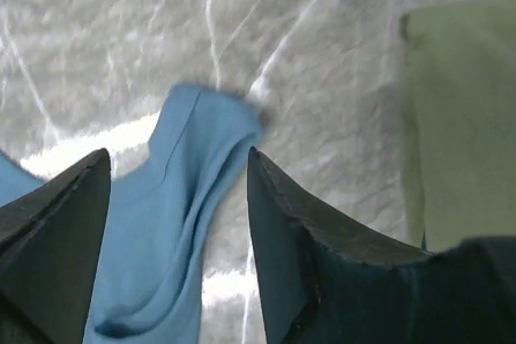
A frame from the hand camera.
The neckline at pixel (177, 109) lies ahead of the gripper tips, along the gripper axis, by 11 cm.
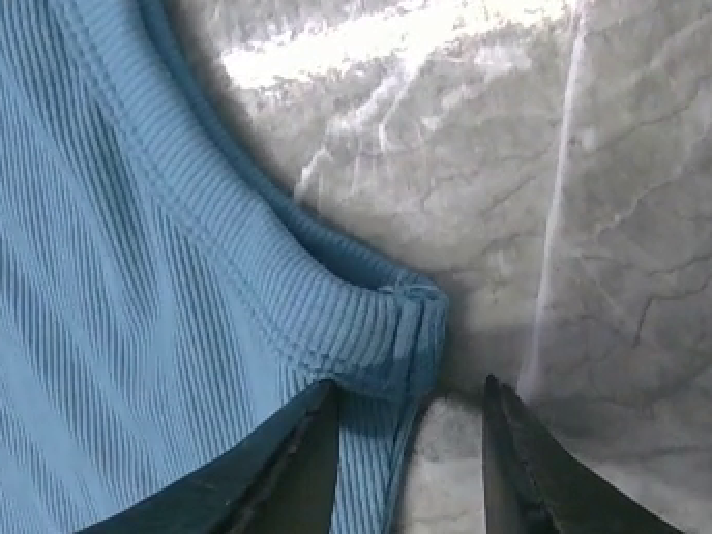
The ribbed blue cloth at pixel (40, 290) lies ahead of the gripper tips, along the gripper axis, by 4 cm.
